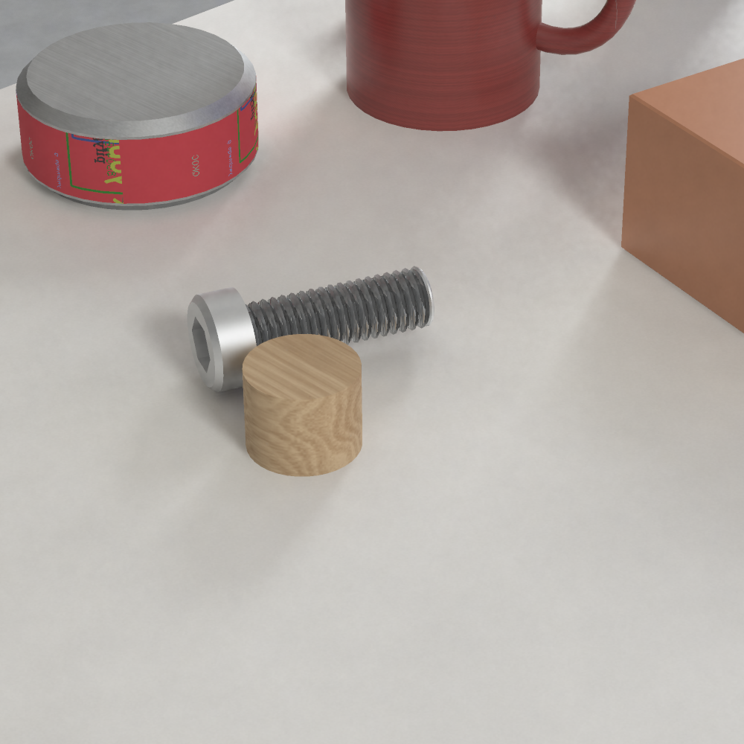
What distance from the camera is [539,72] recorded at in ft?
3.091

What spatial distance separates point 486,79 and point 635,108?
4.25 inches

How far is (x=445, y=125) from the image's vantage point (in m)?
0.918

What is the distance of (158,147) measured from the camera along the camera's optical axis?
0.856 metres

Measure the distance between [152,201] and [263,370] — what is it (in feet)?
0.485

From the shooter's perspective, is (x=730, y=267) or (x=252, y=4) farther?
(x=252, y=4)

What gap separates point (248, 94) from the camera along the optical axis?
2.878ft

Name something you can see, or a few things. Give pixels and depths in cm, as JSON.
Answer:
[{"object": "can", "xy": [138, 115], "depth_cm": 85.7}]

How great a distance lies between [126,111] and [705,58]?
24.1 centimetres

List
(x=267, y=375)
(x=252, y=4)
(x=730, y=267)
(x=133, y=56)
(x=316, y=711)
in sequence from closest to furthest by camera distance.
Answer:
(x=316, y=711) → (x=267, y=375) → (x=730, y=267) → (x=133, y=56) → (x=252, y=4)

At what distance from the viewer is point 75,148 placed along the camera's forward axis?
0.859 metres

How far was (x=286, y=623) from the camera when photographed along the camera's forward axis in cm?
68.4

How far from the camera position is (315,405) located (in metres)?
0.727

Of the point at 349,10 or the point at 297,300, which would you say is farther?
the point at 349,10

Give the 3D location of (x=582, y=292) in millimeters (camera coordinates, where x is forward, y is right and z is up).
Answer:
(825, 69, 26)

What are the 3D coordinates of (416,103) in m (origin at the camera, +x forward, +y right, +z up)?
(0.914, 0.016, 0.098)

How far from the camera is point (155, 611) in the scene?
0.689 metres

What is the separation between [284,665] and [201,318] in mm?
138
